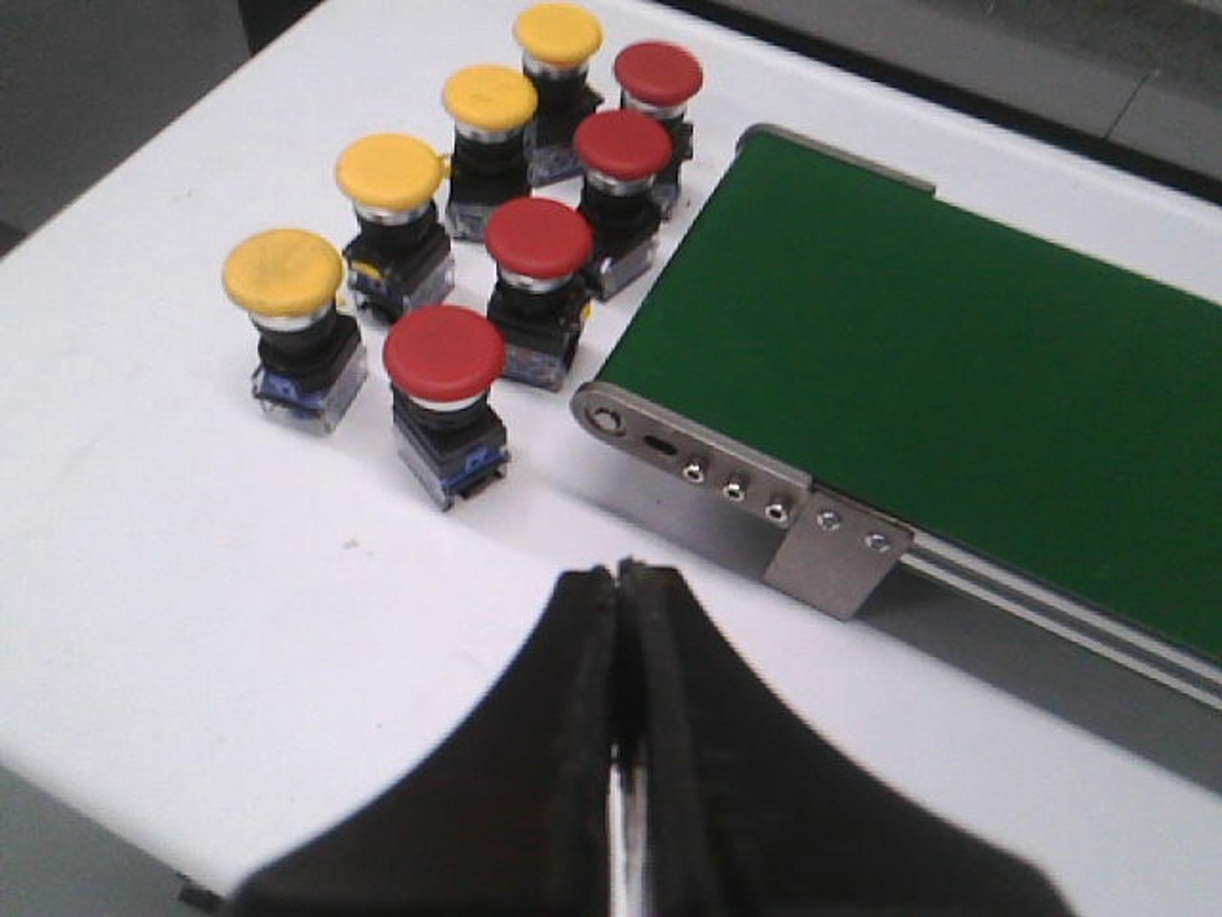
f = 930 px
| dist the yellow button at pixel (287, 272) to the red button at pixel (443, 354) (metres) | 0.062 |
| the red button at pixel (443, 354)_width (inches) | 1.5 |
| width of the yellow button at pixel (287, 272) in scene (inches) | 1.5 |
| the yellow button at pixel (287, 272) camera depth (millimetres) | 310 |
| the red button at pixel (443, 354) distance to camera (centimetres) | 29.7 |
